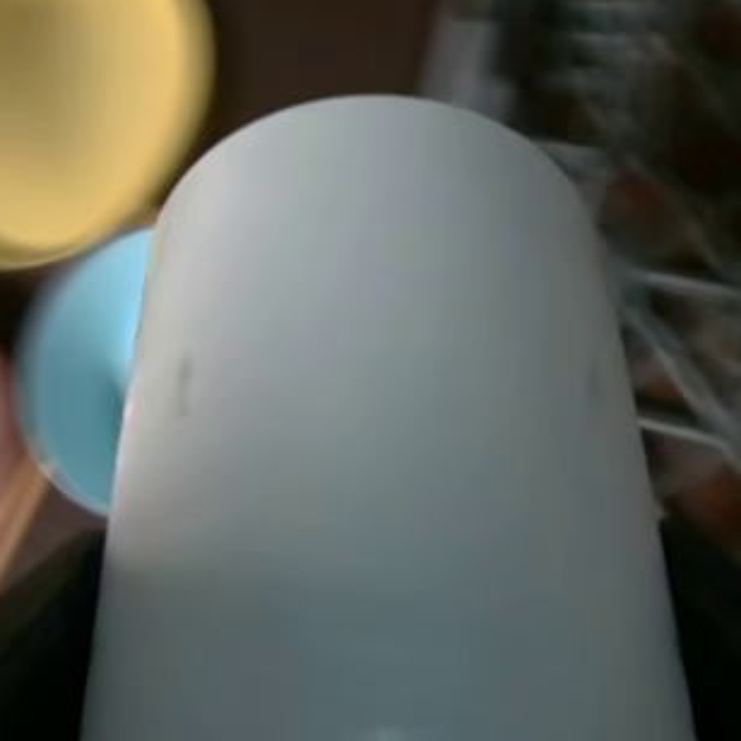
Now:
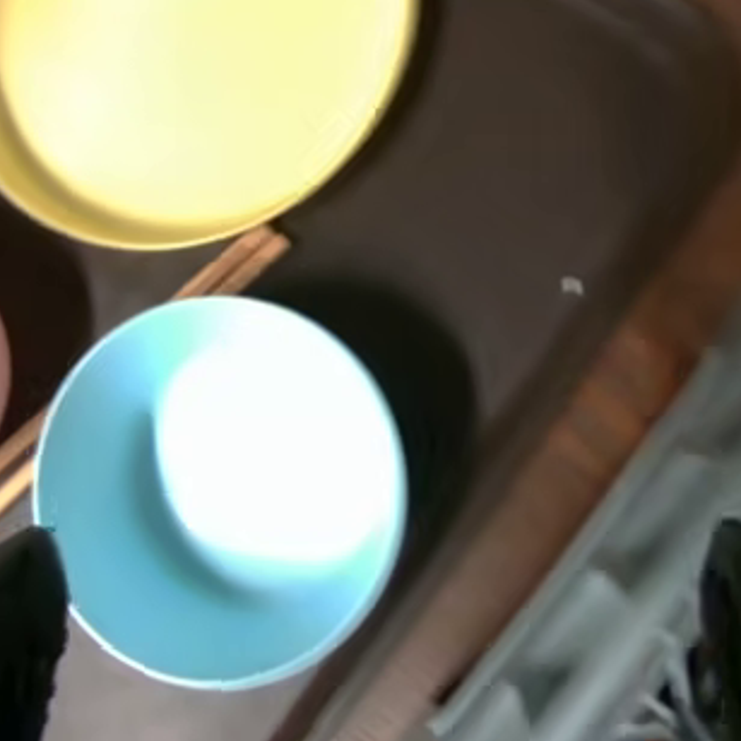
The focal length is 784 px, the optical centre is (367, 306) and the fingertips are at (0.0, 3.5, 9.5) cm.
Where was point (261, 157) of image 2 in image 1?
[128, 160]
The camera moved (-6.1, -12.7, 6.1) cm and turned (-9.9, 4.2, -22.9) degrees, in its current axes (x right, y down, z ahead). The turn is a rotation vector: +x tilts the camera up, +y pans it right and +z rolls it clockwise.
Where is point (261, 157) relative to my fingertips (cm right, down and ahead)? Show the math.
In image 1: (128, 160)
Lens distortion: small
Corrected for the turn = (128, 160) rotated by (9.9, -4.2, 22.9) degrees = (160, -91)
Disparity in y = -91 − 157 = -248 px
Pixels from centre = -91 − 306 = -397 px
Depth = (focal length × move down − pixels from centre × move ahead) ÷ disparity = (784 × (-12.7) − (-397) × 6.1) ÷ (-248) = (-9956.8 − (-2421.7)) ÷ (-248) = -7535.1 ÷ (-248) = 30.4 cm
Right of the camera = (x − centre x) × depth ÷ focal length = (261 − 367) × 30.4 ÷ 784 = -4.1 cm
Down from the camera = (y − centre y) × depth ÷ focal length = (157 − 306) × 30.4 ÷ 784 = -5.8 cm
From the fingertips = (right, down, depth) − fingertips = (-4.1, -5.8, 30.4) − (0.0, 3.5, 9.5) = (-4.1, -9.3, 20.9) cm
Would closing now pinch that exact spot? no
